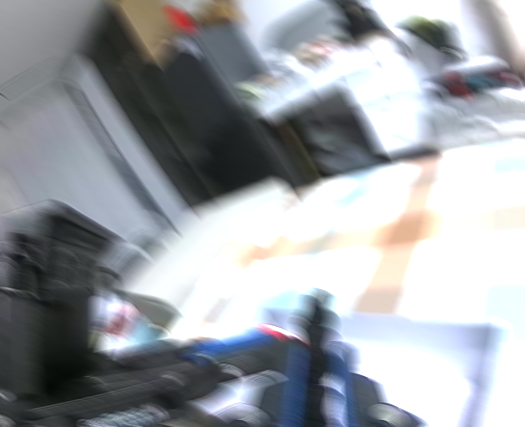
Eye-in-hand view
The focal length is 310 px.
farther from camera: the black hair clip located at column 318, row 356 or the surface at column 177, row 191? the surface at column 177, row 191
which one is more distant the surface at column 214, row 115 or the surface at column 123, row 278 the surface at column 214, row 115
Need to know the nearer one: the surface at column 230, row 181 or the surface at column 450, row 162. the surface at column 450, row 162
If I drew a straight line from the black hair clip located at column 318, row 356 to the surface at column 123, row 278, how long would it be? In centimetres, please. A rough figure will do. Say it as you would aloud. one hundred seventy-eight centimetres
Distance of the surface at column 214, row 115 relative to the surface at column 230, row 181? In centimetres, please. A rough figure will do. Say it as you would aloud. fifty-six centimetres
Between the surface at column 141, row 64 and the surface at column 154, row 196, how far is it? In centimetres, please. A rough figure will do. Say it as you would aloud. one hundred forty-four centimetres
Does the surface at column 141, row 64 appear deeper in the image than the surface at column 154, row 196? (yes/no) no
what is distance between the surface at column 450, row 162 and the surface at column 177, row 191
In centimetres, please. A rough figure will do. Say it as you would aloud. two hundred eighty centimetres
